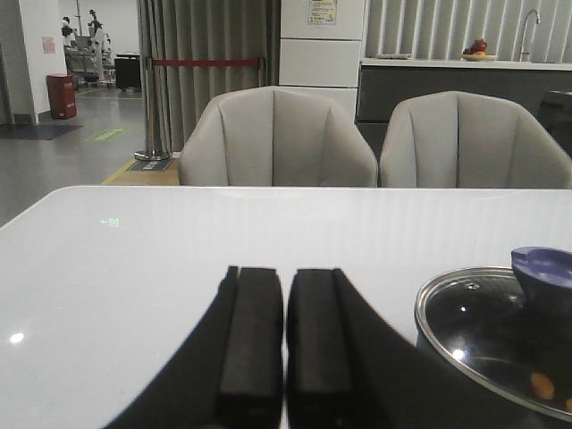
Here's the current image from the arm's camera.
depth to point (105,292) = 20 in
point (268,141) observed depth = 46 in
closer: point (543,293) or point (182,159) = Point (543,293)
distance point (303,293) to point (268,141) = 42 in
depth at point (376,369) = 3 in
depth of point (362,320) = 3 in
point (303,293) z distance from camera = 4 in
